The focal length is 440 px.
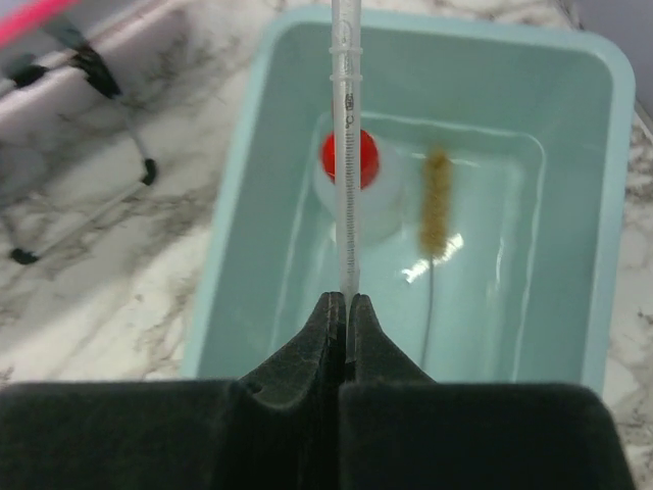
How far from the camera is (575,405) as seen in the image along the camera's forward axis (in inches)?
1.22

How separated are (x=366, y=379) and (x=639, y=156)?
38.5 cm

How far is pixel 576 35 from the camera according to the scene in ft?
0.750

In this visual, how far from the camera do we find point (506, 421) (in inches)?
1.21

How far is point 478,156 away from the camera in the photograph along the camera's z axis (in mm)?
361

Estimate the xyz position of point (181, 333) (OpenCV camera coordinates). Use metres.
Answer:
(-0.126, 0.077, 0.399)

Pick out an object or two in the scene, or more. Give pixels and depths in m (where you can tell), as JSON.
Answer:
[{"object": "tan brush", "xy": [435, 204], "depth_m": 0.362}, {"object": "thin rod", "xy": [346, 123]}, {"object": "squeeze bottle", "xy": [371, 195], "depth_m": 0.274}]

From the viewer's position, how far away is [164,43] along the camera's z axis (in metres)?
0.449

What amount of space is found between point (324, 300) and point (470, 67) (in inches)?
7.93

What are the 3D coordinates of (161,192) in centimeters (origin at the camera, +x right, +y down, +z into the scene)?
(-15.1, -4.9, 42.4)

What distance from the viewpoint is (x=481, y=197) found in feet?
1.185

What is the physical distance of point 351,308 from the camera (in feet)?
0.413

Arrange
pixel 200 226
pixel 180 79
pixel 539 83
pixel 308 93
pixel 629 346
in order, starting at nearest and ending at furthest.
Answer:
1. pixel 539 83
2. pixel 308 93
3. pixel 629 346
4. pixel 200 226
5. pixel 180 79

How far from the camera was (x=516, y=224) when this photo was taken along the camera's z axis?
1.143 ft

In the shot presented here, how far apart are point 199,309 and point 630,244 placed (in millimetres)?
331

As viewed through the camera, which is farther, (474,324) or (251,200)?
(474,324)

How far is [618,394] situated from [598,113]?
0.224 metres

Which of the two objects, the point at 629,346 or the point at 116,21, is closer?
the point at 629,346
